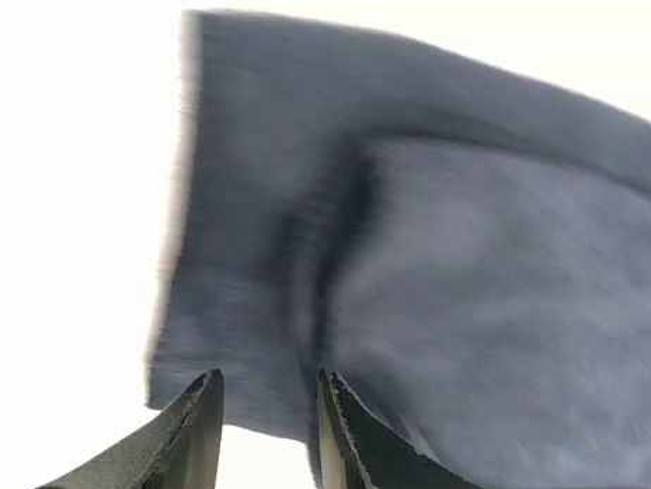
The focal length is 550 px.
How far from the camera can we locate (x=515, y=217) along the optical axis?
165 mm

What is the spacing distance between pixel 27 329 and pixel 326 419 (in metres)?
0.119

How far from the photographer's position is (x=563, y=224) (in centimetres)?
16.9

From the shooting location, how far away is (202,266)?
169 mm

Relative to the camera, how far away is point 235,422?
201mm

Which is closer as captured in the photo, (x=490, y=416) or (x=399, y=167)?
(x=399, y=167)

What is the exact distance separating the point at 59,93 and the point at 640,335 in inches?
7.81

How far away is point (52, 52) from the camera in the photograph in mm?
135

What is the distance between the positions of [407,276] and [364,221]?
2.3 cm

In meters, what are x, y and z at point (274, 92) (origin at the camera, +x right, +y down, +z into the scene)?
(-0.013, -0.039, 0.143)

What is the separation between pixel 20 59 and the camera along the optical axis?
135mm

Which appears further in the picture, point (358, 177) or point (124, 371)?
point (124, 371)

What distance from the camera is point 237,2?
13.5 centimetres

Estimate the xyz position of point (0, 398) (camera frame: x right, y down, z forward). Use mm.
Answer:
(-117, 55, 186)

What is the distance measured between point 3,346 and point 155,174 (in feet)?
0.273

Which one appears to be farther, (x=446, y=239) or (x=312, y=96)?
(x=446, y=239)

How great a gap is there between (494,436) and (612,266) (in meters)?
0.075

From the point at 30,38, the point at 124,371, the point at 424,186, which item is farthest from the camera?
the point at 124,371

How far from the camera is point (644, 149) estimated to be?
0.540 feet

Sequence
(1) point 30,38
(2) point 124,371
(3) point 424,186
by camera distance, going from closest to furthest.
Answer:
(1) point 30,38
(3) point 424,186
(2) point 124,371

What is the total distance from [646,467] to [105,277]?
0.719 ft

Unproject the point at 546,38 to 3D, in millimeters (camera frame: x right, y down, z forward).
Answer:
(58, -54, 149)

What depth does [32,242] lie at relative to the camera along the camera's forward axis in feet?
0.522
